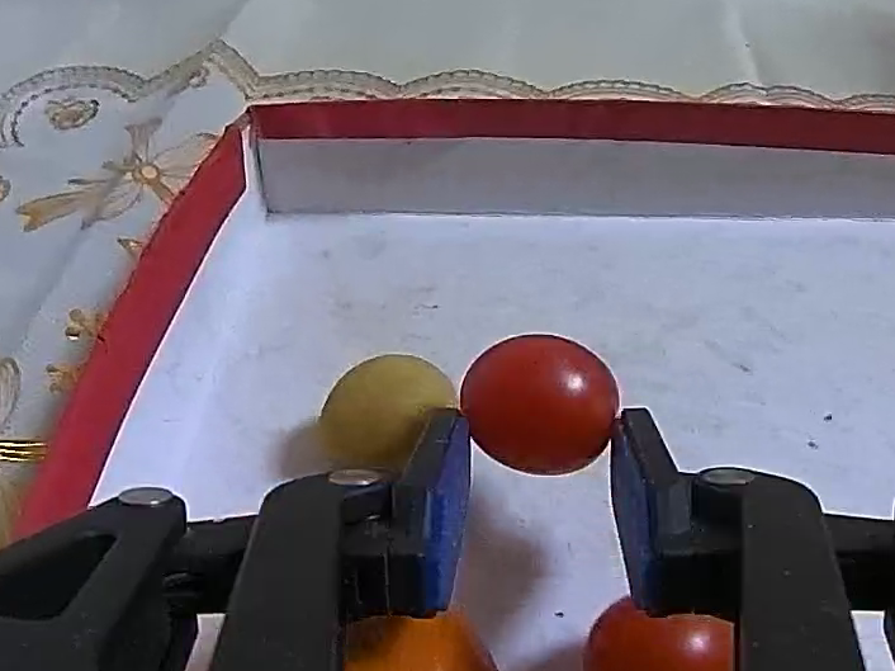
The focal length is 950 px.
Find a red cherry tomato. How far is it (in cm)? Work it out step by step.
Pixel: (536, 400)
Opposite edges: (460, 404), (618, 404)
Apparent size = 618 - 460 = 158 px
Real size ≈ 2.6 cm
Depth = focal length × real size / apparent size = 950 × 2.6 / 158 = 15.6 cm
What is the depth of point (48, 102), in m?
0.33
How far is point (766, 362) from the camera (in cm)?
22.4
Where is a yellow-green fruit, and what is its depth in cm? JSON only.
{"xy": [374, 411], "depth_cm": 18.1}
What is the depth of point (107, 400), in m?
0.17
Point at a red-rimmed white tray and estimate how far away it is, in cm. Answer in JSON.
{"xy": [867, 308], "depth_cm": 23.9}
